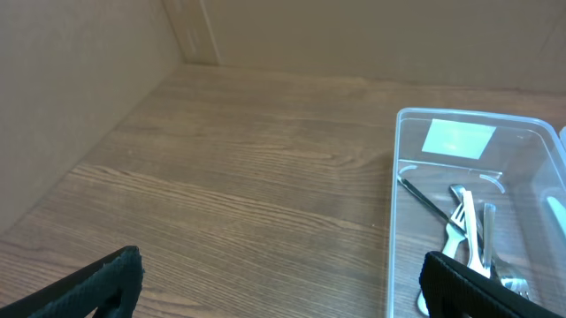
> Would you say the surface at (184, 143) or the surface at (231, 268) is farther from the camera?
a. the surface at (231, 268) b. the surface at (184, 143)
b
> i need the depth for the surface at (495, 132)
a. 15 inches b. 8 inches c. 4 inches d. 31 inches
a
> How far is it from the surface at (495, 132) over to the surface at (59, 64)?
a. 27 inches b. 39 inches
a
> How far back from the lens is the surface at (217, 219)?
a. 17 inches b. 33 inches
a
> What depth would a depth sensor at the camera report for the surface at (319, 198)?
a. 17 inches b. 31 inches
a
